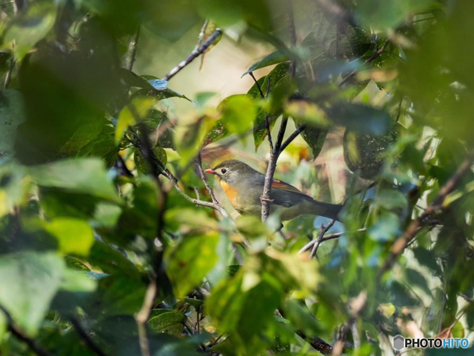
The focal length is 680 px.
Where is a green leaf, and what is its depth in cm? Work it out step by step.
Pixel: (76, 177)
Endpoints: (28, 168), (113, 185)
Span in the image = √((113 - 28)² + (185 - 168)²) = 87 px
True span ≈ 6.3 cm
Distance from the camera = focal length · true span / span in the image = 680 · 6.3 / 87 = 49.2 cm
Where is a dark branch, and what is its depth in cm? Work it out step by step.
Pixel: (265, 113)
Endpoints: (251, 72), (272, 149)
Span in the image = √((272 - 251)² + (149 - 72)²) = 80 px
True span ≈ 8.6 cm
Distance from the camera = focal length · true span / span in the image = 680 · 8.6 / 80 = 73.1 cm
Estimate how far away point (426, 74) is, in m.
0.501
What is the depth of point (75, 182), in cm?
48.5
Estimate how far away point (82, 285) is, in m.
0.501
